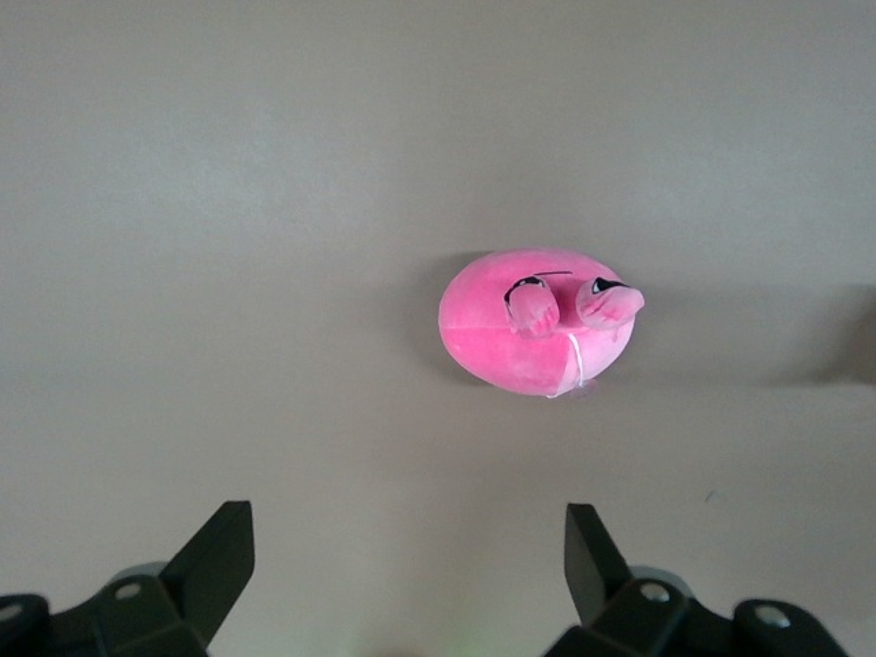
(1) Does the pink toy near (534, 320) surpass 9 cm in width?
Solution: Yep.
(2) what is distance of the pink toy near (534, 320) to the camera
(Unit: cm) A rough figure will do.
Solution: About 43 cm from the camera.
